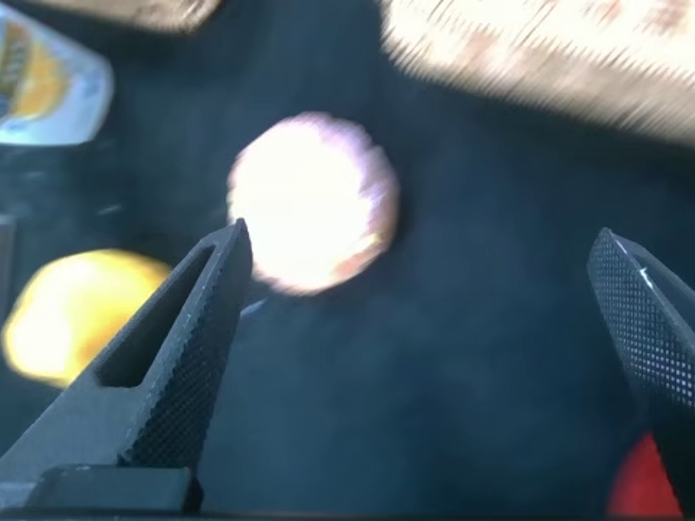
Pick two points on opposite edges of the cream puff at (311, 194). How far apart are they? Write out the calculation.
Actual size ≈ 7.7 cm
Edge pixels: (278, 121), (349, 278)
Size in pixels = √((349 - 278)² + (278 - 121)²) = 172 px
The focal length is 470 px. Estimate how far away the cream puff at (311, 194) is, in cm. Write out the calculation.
Depth = focal length · actual size / size in pixels = 470 · 7.7 / 172 = 21.0 cm
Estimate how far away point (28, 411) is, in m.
0.271
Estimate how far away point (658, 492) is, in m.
0.216
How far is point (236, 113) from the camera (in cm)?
25.0
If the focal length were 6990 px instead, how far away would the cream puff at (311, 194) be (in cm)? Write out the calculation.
Depth = focal length · actual size / size in pixels = 6990 · 7.7 / 172 = 312.9 cm
